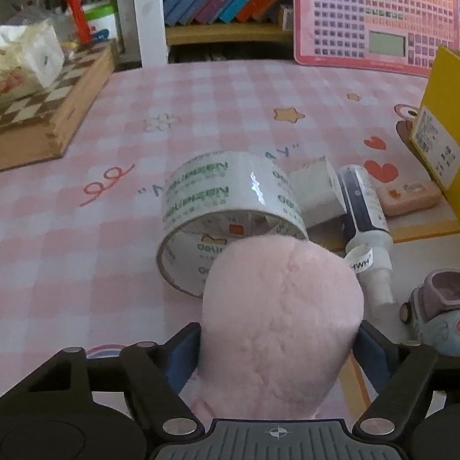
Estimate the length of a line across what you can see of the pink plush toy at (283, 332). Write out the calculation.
Physical size ~ 5.9 cm
Endpoints: (200, 325), (354, 339)
Apparent size = sqrt((354 - 200)**2 + (339 - 325)**2) = 155 px
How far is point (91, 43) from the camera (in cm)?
40.5
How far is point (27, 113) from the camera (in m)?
0.263
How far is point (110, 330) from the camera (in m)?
0.186
